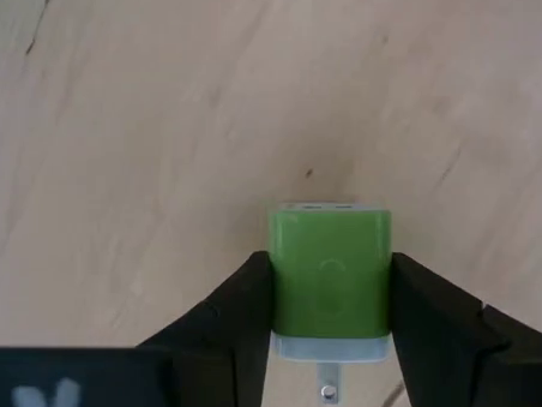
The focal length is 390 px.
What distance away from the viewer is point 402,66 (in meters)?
0.119

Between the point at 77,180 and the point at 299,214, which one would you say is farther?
the point at 77,180

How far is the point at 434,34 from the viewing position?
0.386 ft

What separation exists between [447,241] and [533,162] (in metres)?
0.036

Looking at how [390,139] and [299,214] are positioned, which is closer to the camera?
[299,214]

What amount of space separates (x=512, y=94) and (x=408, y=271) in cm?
7.2

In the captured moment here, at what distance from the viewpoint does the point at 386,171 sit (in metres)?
0.123

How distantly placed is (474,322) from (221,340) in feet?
0.139

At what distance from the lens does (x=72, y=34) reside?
127mm

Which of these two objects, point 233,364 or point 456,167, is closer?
point 233,364

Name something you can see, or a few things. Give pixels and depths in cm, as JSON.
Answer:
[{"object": "green-white charger", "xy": [329, 273], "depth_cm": 9.3}]

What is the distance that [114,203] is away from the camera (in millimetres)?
132

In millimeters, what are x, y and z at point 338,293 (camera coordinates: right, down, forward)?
(16, 22, 93)

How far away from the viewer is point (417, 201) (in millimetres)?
123

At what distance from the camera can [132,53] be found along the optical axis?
4.97 inches

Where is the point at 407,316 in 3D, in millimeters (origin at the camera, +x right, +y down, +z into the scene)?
(29, 24, 83)

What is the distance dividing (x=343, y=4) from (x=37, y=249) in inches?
5.12

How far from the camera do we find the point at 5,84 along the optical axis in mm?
131
